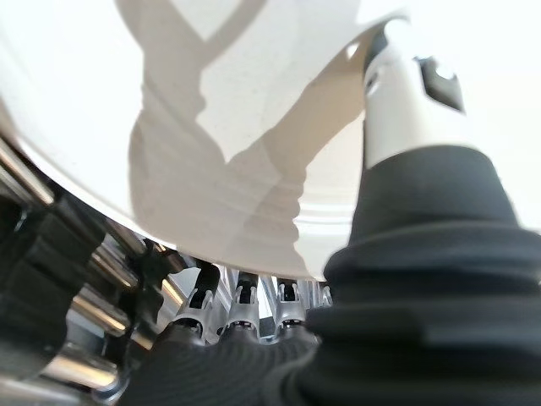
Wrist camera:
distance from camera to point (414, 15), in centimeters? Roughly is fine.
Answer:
9 centimeters or so.
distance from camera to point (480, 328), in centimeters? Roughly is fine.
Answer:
4 centimeters or so.
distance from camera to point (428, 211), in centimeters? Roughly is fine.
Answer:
5 centimeters or so.
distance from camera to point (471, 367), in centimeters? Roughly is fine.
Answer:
4 centimeters or so.
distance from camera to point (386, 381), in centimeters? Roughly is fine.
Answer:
4 centimeters or so.
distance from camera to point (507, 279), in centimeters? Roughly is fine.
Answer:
4 centimeters or so.
